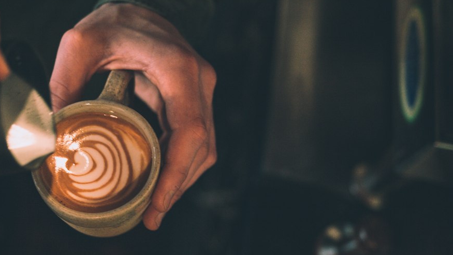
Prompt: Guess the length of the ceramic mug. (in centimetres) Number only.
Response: 12

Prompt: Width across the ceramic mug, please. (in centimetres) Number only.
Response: 8

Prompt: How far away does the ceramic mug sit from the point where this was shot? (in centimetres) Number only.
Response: 44

